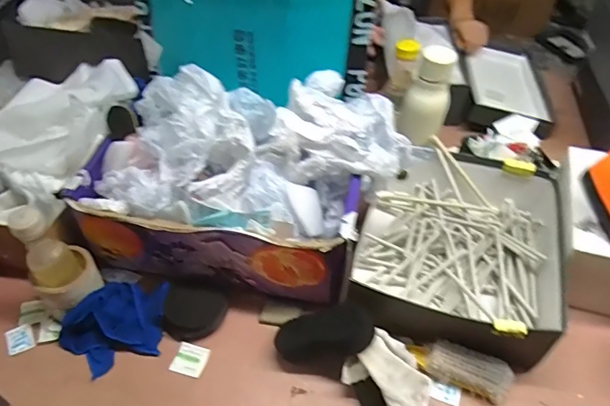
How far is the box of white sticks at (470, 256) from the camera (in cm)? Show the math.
Edge pixels: (353, 255), (566, 319)
Physical size ≈ 32.8 cm
Size in pixels = √((566 - 353)² + (319 - 255)²) = 222 px
Focal length ≈ 460 px
Distance from the camera = focal length · physical size / size in pixels = 460 · 32.8 / 222 = 68.0 cm
